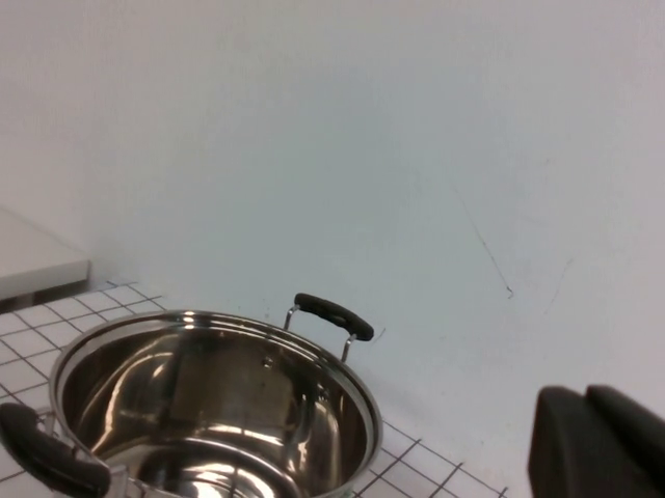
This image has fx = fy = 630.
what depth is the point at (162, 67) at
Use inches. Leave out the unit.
28.7
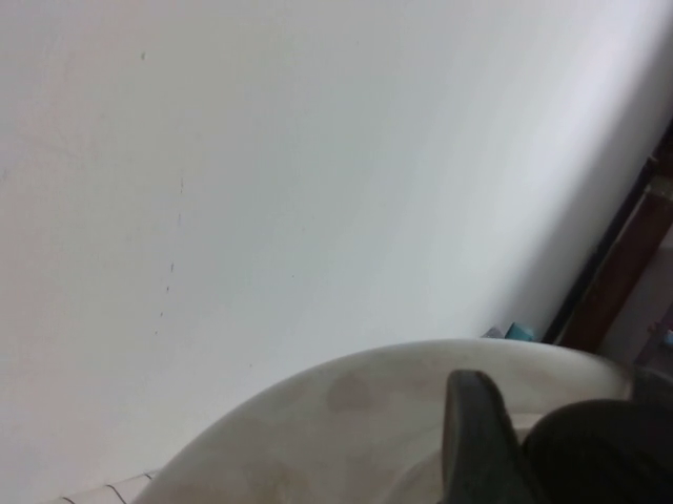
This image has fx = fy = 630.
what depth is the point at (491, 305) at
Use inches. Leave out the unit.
46.4
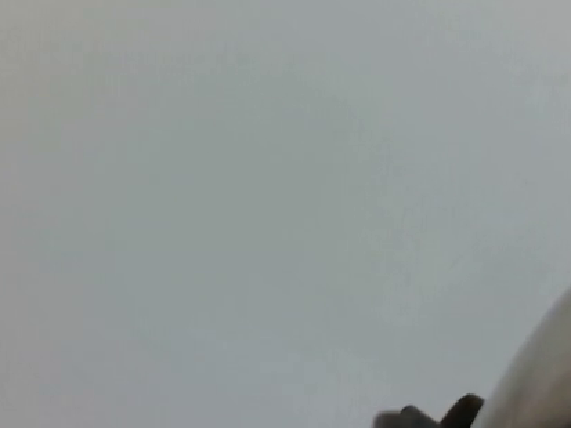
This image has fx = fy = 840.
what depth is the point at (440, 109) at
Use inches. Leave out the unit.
19.0
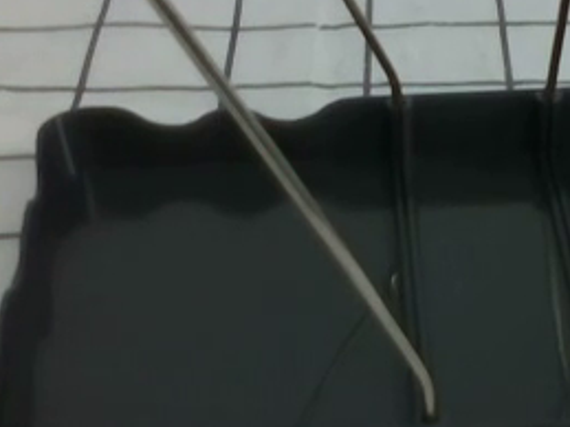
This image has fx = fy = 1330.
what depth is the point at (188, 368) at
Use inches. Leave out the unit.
13.7
